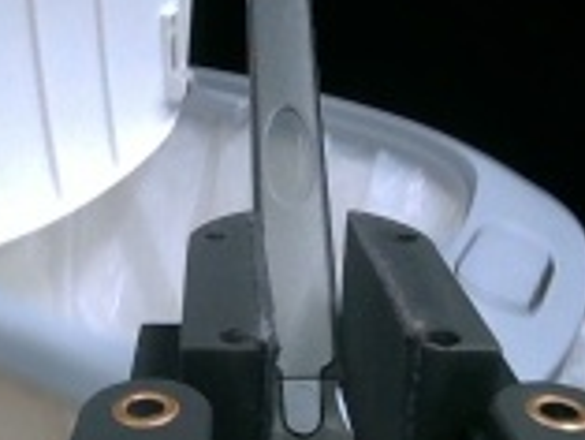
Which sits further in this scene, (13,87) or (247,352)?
(13,87)

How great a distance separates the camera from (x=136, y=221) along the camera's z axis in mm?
317

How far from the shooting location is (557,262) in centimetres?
22.0

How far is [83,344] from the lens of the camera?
0.533 feet

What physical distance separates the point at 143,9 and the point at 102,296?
0.359ft

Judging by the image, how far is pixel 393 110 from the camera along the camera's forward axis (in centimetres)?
133.1

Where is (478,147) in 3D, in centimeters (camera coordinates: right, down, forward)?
(29.7, -11.7, 132.9)

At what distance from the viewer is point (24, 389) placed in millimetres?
163

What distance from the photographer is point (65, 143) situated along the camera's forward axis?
0.872 feet

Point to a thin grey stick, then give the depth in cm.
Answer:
(288,154), 11.3 cm

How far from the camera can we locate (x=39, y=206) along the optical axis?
0.259 meters

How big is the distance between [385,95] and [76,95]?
3.576ft

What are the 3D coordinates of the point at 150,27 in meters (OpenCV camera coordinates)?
(-0.053, -0.071, 0.299)

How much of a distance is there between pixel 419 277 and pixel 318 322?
16 mm

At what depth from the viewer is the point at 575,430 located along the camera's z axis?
2.77 inches

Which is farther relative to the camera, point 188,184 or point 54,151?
point 188,184

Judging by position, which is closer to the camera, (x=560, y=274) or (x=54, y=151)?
(x=560, y=274)

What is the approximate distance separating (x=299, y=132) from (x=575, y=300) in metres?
0.119
